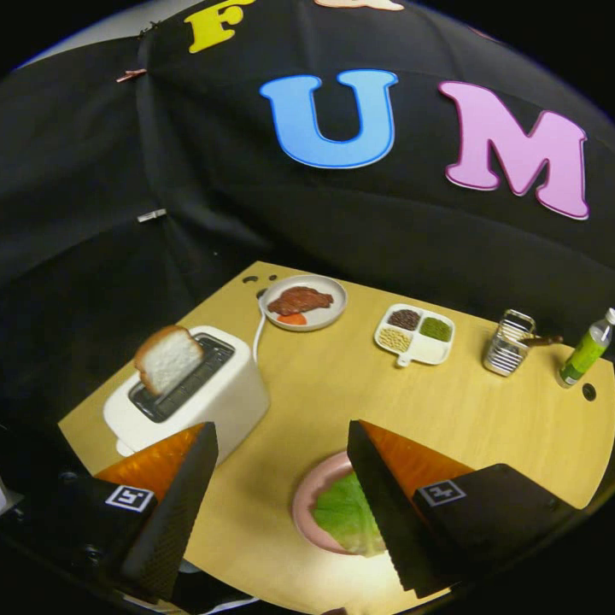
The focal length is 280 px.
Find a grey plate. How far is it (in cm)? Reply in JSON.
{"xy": [329, 319], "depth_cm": 58.3}
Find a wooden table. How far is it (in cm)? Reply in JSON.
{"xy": [498, 427], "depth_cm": 33.1}
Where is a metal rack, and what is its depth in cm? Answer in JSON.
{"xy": [510, 343], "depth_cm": 39.7}
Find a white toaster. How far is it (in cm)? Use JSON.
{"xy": [233, 396], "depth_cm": 33.8}
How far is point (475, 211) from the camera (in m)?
0.437
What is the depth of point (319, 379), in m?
0.491
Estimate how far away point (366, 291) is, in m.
0.683
